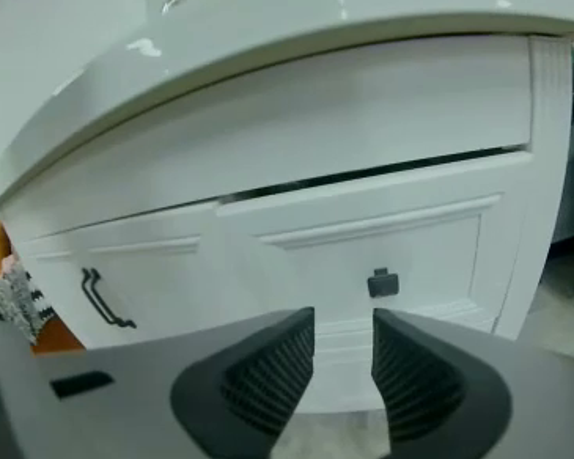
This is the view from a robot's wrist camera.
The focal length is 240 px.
Camera distance of the small black knob seen at (382, 282) in millimeters? Reply in plain English. Answer: It's about 221 mm away.
Looking at this photo, what's the depth of point (136, 230) in millimeters? Reply in plain English. Answer: It's 277 mm away.
Does point (238, 164) appear closer to the camera than point (433, 143) in this picture? Write 1 for yes and 0 for no. Answer: 0
Identify the one closer to the camera: point (200, 181) or point (320, 8). Reply in plain English. Answer: Point (320, 8) is closer.
How far does the camera sit from point (326, 113) in millimeters? Reply in plain English. Answer: It's roughly 163 mm from the lens.
Can you tell how far point (161, 168) is from the camera in millimeters? Reply in plain English. Answer: Depth: 223 mm.
